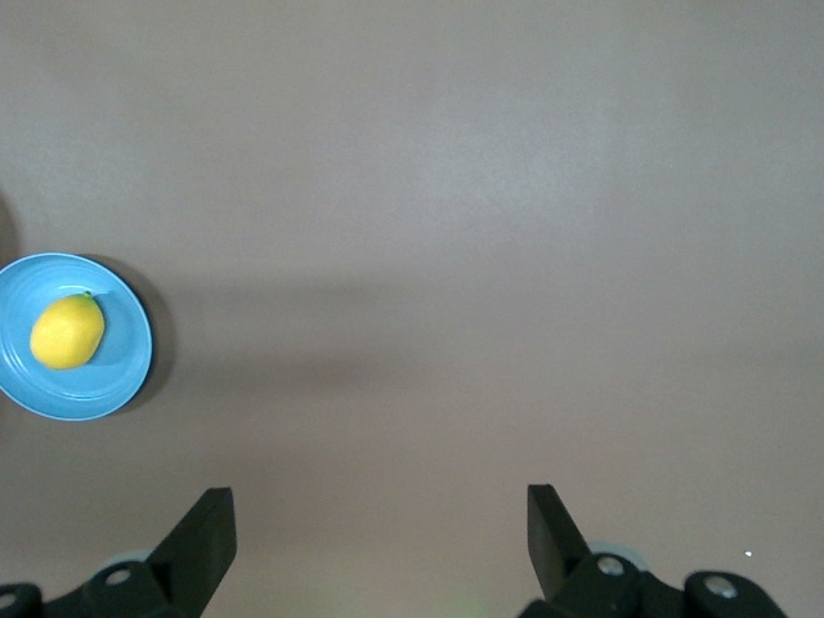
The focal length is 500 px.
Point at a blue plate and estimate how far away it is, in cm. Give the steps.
Pixel: (84, 393)
Edge pixels: (75, 256), (75, 420)
Apparent span = 420 - 256 = 164 px
Physical span ≈ 19.5 cm
Distance = focal length · physical span / apparent span = 500 · 19.5 / 164 = 59.5 cm
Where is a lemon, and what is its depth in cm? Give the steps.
Pixel: (67, 334)
Edge pixels: (52, 303), (82, 364)
Apparent span = √((82 - 52)² + (364 - 303)²) = 68 px
Physical span ≈ 7.3 cm
Distance = focal length · physical span / apparent span = 500 · 7.3 / 68 = 53.7 cm
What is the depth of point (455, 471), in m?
0.631
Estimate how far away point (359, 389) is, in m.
0.610
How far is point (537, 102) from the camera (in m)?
0.552
